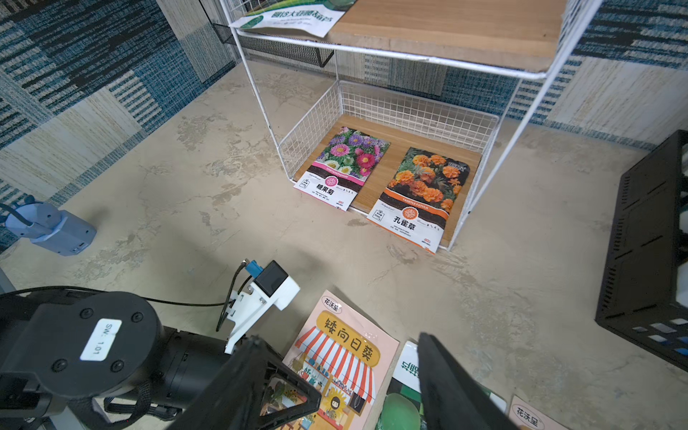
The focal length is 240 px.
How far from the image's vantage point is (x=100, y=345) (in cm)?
14.6

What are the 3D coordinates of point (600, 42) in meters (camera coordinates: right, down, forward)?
(0.410, -0.250, 0.379)

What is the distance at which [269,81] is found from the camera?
26.73 inches

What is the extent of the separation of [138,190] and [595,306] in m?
0.789

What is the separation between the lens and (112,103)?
0.577 meters

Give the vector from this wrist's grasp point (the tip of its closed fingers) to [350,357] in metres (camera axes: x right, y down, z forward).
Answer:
(0.013, 0.120, 0.211)

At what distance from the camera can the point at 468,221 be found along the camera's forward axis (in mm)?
386

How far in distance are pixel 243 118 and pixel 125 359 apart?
55.2 cm

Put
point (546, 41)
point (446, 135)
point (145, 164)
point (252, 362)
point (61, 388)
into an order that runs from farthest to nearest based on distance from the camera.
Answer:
point (145, 164) → point (446, 135) → point (546, 41) → point (61, 388) → point (252, 362)

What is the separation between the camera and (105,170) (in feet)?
1.996

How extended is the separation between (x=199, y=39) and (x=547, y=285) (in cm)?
95.0

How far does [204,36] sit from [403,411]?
0.930 metres

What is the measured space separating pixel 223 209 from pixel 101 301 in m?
0.311

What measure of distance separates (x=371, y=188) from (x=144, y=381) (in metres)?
0.356

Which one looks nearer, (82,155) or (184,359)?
(184,359)

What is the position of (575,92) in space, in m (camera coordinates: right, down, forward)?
(0.428, -0.204, 0.437)

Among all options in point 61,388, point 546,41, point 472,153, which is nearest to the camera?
point 61,388

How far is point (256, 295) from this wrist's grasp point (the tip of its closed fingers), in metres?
0.186

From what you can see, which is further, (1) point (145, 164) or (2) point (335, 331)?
(1) point (145, 164)

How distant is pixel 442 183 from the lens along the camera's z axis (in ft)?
1.341

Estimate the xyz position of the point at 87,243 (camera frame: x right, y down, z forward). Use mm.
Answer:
(-464, 53, 443)

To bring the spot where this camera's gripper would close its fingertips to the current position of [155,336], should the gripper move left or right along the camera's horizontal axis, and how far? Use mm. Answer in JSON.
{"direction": "left", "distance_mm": 124}

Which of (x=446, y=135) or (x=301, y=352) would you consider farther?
(x=446, y=135)

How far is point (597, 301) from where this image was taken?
1.014 ft

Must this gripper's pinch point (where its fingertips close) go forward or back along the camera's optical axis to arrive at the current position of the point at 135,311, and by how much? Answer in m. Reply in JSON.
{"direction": "forward", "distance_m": 0.065}

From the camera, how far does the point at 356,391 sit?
287 millimetres

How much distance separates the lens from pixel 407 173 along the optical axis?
42.9cm
